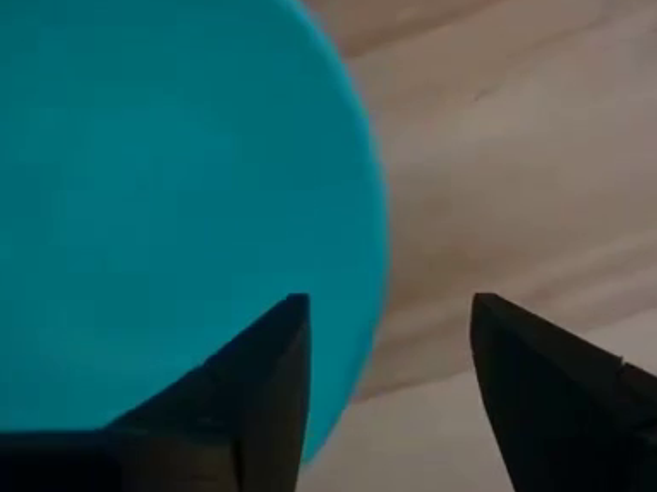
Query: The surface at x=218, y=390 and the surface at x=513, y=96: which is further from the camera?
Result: The surface at x=513, y=96
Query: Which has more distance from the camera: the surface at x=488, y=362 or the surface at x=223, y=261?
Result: The surface at x=223, y=261
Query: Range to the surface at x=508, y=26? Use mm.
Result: About 181 mm
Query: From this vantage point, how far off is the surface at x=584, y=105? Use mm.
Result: About 179 mm
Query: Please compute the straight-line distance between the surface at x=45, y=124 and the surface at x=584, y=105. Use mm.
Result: About 179 mm
